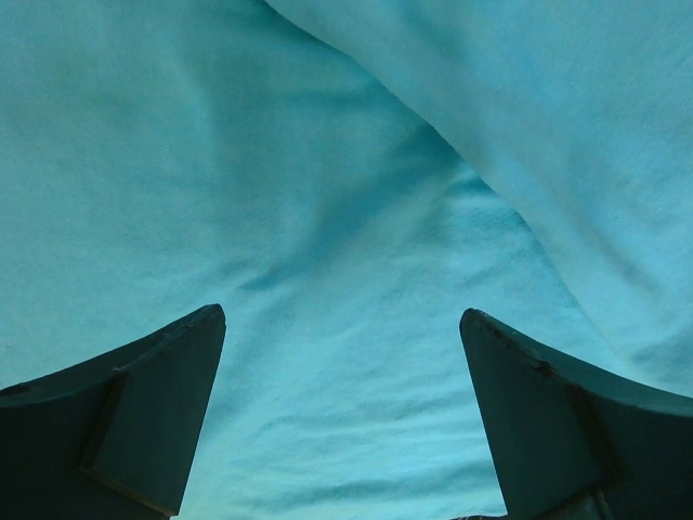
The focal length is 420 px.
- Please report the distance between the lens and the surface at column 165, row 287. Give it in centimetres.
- approximately 17.9 centimeters
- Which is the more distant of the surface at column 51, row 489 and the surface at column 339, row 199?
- the surface at column 339, row 199
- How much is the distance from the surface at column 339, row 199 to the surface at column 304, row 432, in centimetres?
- approximately 13.3 centimeters
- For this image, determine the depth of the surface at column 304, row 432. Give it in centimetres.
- approximately 22.8 centimeters
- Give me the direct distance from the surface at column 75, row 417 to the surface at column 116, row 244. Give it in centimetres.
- approximately 11.6 centimeters
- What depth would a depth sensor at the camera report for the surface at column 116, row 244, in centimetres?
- approximately 16.8 centimeters
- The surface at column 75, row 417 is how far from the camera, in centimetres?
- approximately 6.7 centimeters
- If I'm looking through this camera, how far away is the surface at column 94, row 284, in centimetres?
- approximately 17.5 centimeters
